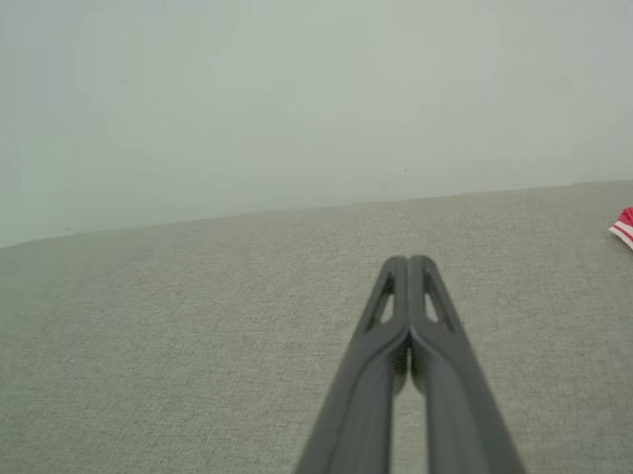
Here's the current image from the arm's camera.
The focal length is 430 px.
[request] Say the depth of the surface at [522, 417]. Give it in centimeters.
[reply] 20cm, roughly.
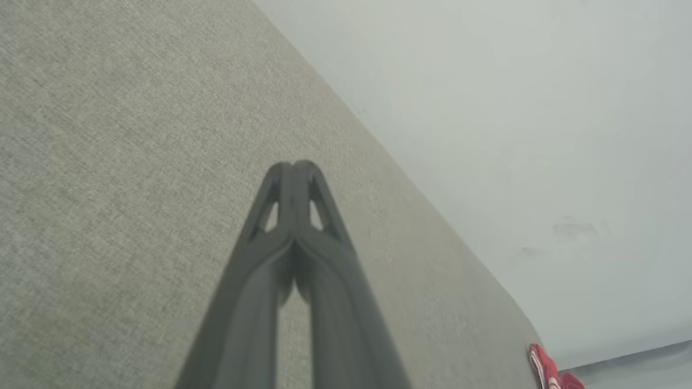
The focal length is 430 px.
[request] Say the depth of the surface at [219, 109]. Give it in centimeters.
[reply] 26cm, roughly.
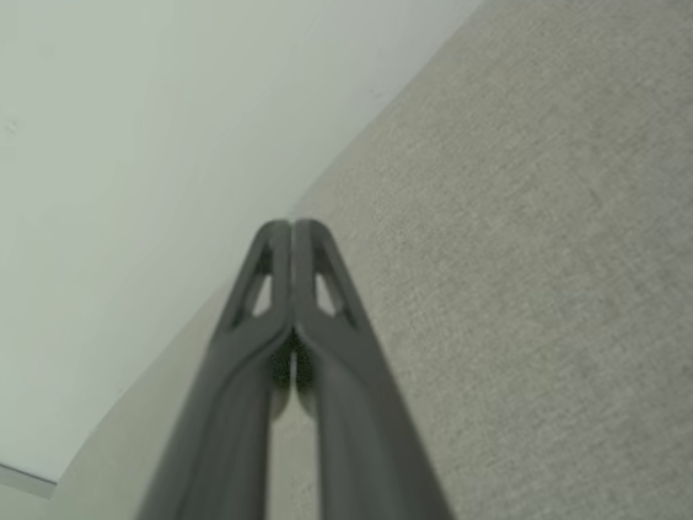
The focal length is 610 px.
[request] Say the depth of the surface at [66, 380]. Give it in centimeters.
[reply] 93cm, roughly.
